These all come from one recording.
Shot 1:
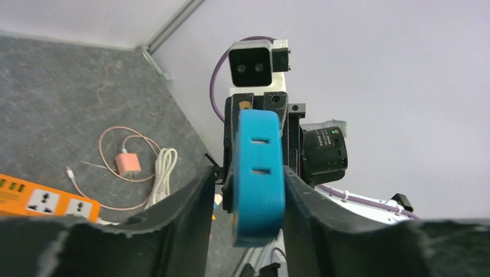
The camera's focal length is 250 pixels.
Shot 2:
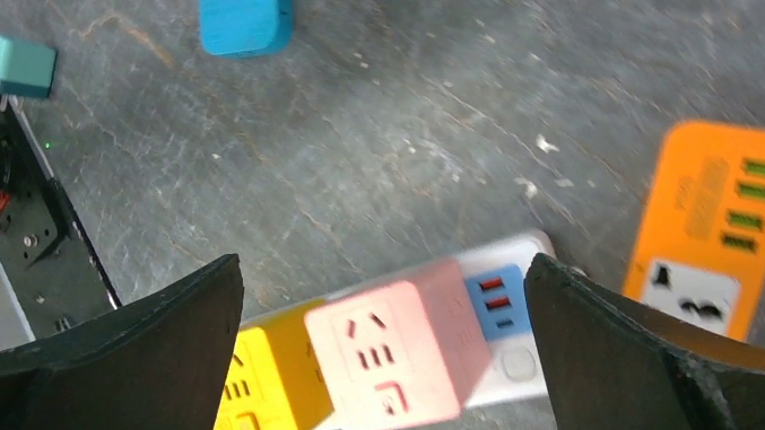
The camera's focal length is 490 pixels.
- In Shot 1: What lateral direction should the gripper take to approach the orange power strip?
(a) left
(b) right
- a
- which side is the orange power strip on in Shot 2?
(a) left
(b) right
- b
